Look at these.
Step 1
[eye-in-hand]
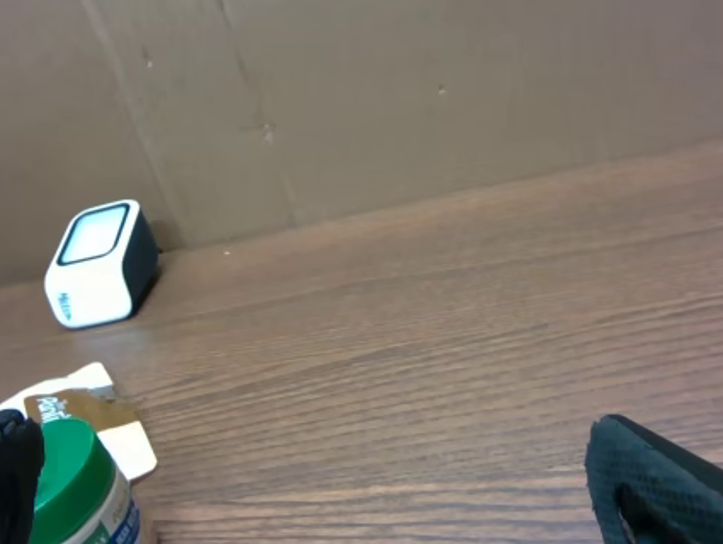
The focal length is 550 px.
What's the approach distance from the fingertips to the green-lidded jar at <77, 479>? 11.2 centimeters
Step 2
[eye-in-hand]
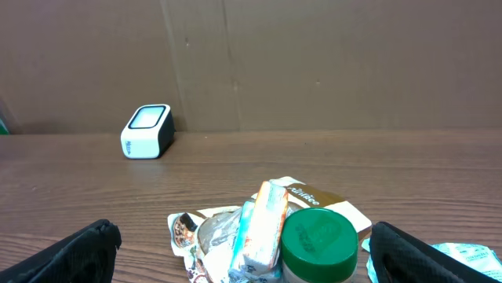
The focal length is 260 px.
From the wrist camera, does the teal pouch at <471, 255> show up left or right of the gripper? right
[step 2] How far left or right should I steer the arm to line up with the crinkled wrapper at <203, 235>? left: 5.5 centimeters
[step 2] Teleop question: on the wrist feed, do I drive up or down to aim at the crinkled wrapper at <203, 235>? down
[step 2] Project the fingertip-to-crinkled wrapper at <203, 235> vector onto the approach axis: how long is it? 15.5 centimeters
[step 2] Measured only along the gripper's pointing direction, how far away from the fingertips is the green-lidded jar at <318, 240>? 8.6 centimeters
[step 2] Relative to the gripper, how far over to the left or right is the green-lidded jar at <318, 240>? right: 5.8 centimeters
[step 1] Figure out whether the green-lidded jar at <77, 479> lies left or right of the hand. left
